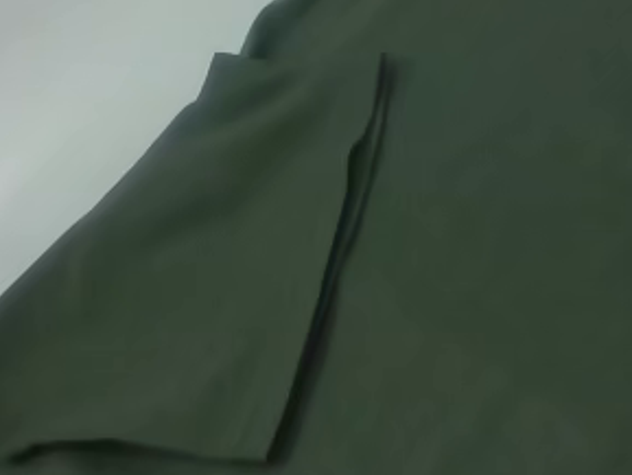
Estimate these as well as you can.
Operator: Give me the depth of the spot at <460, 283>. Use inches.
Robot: about 16.7 inches
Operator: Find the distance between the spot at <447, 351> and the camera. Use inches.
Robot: about 16.1 inches
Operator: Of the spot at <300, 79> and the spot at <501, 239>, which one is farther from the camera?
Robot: the spot at <300, 79>
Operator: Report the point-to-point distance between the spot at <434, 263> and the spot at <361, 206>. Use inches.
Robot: about 1.9 inches
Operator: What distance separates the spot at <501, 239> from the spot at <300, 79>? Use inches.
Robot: about 5.7 inches
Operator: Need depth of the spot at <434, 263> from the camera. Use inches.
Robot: about 17.1 inches
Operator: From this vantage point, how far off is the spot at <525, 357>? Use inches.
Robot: about 15.3 inches
